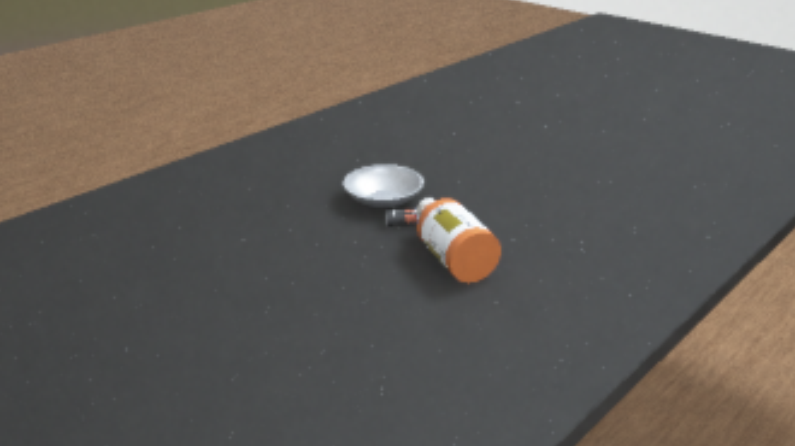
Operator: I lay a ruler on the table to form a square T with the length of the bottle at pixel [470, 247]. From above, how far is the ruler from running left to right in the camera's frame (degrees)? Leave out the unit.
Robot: 23
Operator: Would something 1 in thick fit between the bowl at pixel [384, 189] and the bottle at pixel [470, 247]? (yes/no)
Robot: yes
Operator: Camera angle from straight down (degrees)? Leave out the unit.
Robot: 61
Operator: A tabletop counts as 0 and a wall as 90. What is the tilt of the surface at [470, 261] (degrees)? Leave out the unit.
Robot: 90
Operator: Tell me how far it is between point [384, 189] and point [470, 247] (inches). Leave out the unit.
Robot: 11
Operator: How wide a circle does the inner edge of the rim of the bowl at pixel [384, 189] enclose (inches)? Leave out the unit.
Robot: 4
